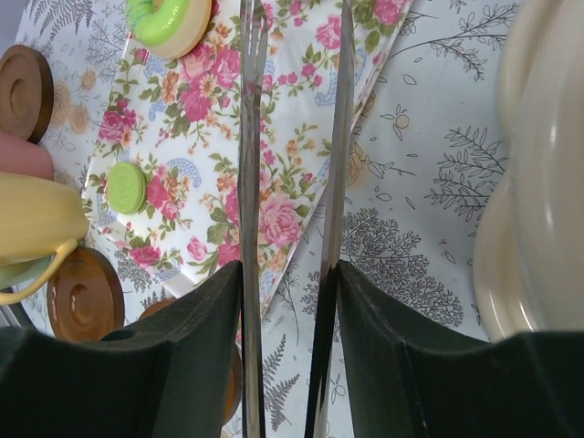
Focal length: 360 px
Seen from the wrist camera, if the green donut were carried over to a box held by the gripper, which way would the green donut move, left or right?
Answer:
Right
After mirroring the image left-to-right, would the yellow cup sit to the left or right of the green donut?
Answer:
Right
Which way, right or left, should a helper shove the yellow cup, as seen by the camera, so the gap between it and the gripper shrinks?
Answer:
Right
